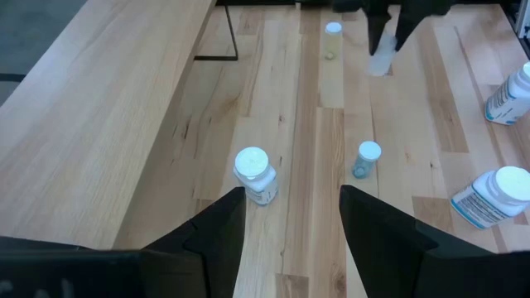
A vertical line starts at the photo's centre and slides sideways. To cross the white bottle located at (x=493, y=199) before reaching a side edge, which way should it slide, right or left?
right
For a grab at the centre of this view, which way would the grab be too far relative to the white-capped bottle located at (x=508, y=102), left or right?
left
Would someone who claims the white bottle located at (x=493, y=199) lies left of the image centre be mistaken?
yes
